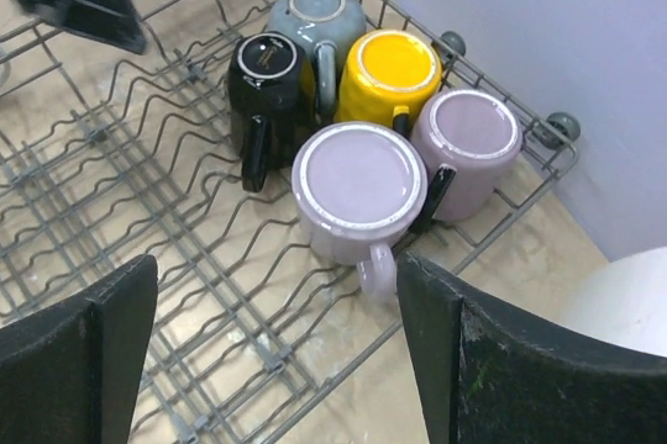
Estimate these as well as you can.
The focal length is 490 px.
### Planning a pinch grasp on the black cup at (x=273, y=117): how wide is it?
Probably around 6.9 cm.

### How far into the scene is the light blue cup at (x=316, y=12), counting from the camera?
That's 43.9 cm.

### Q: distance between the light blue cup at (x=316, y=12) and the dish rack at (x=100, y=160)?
I get 25.3 cm.

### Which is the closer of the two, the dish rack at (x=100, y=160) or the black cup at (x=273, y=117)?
The black cup is the nearer one.

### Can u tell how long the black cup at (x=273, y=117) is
It comes to about 11.5 cm.

